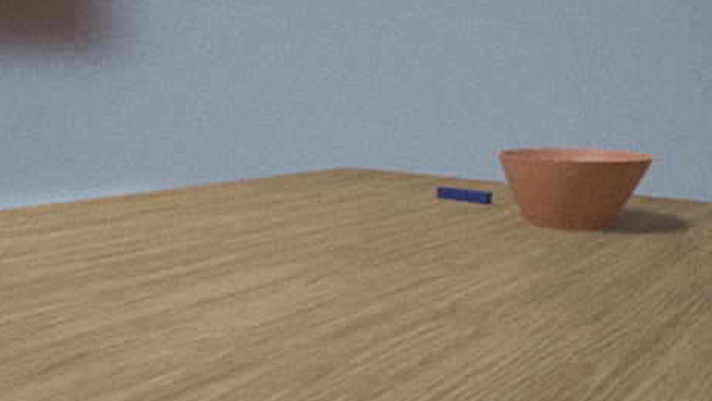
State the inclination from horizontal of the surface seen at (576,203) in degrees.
64 deg
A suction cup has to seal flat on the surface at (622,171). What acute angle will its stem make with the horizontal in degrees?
21 deg
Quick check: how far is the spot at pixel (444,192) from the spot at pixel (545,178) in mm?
205 mm
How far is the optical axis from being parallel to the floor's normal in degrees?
81 deg
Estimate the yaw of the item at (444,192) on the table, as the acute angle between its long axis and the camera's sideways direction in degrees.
42 deg
